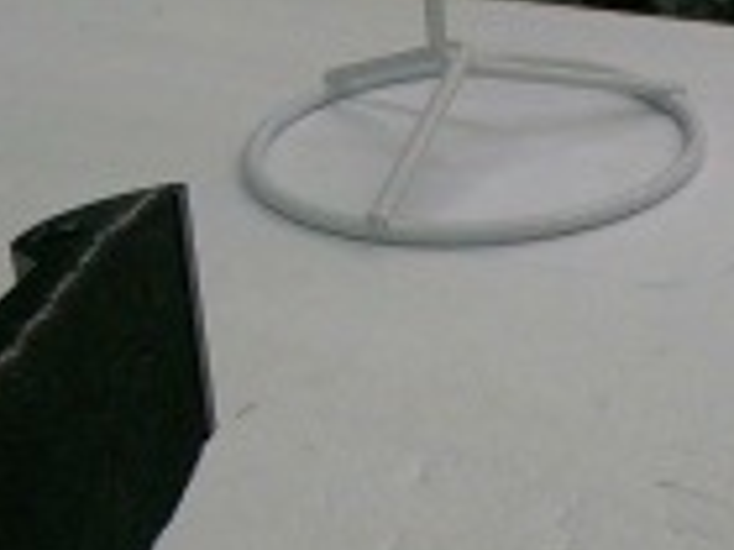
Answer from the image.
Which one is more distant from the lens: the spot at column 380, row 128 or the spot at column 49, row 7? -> The spot at column 49, row 7
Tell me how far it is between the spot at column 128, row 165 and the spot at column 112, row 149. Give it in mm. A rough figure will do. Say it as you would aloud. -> Sixteen millimetres
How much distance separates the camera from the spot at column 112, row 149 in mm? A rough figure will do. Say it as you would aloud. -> Three hundred sixty-nine millimetres
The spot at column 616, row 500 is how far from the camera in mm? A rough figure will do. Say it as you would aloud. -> One hundred ninety-nine millimetres
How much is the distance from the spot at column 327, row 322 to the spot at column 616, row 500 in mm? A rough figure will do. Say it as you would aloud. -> Eighty-seven millimetres
